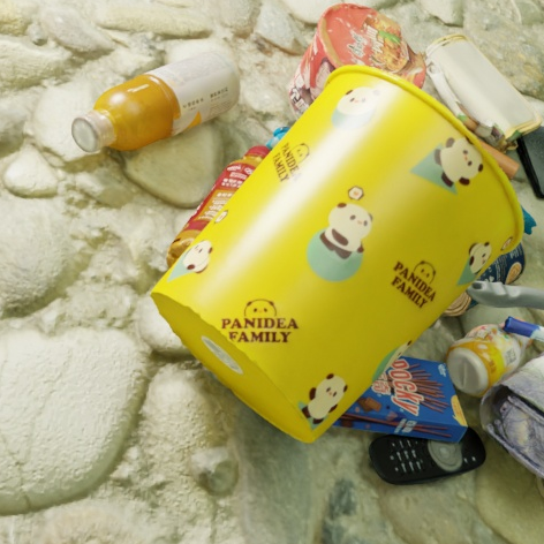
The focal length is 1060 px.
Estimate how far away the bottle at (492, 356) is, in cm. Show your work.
Endpoints: (457, 390), (525, 337)
True span: about 9.0 cm
Span in the image = sqrt((525 - 457)^2 + (390 - 337)^2) = 86 px
Distance from the camera = focal length * true span / span in the image = 1060 * 9.0 / 86 = 110.9 cm
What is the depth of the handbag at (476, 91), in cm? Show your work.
Endpoints: (430, 43), (519, 137)
True span: about 16.1 cm
Span in the image = sqrt((519 - 430)^2 + (137 - 43)^2) = 129 px
Distance from the camera = focal length * true span / span in the image = 1060 * 16.1 / 129 = 132.3 cm
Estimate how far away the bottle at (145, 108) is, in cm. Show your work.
Endpoints: (74, 140), (238, 70)
True span: about 17.7 cm
Span in the image = sqrt((238 - 74)^2 + (140 - 70)^2) = 178 px
Distance from the camera = focal length * true span / span in the image = 1060 * 17.7 / 178 = 105.4 cm
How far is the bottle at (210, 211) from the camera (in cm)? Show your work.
Endpoints: (264, 145), (166, 263)
True span: about 14.9 cm
Span in the image = sqrt((264 - 166)^2 + (263 - 145)^2) = 153 px
Distance from the camera = focal length * true span / span in the image = 1060 * 14.9 / 153 = 103.2 cm
